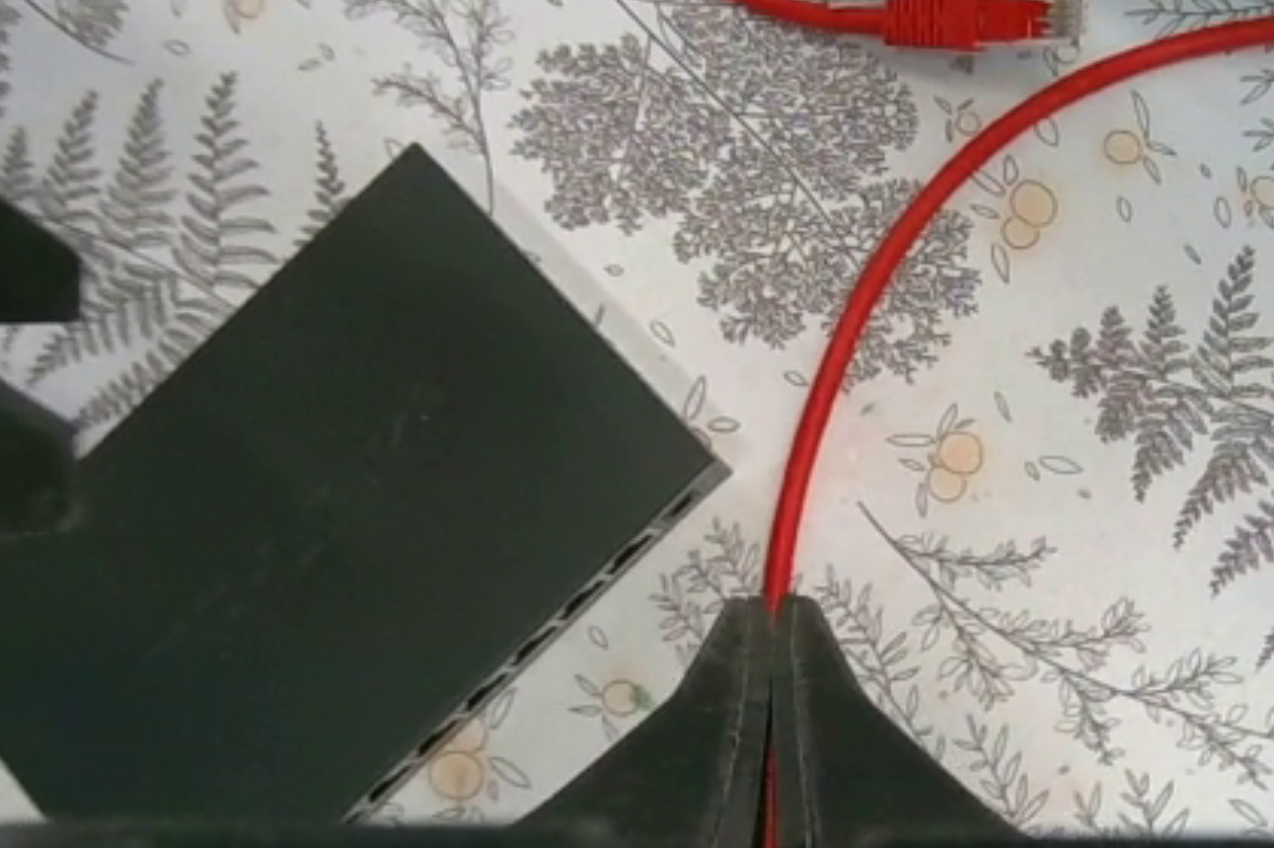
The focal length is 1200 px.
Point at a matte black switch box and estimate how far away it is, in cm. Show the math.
Location: (402, 466)
Edges: (44, 806), (571, 306)
Span in the image = √((571 - 44)² + (806 - 306)²) = 726 px
Actual span ≈ 15.6 cm
Depth = focal length × actual span / span in the image = 1200 × 15.6 / 726 = 25.8 cm
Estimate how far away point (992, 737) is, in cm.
26.0
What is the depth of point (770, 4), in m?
0.279
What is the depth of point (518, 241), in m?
0.285
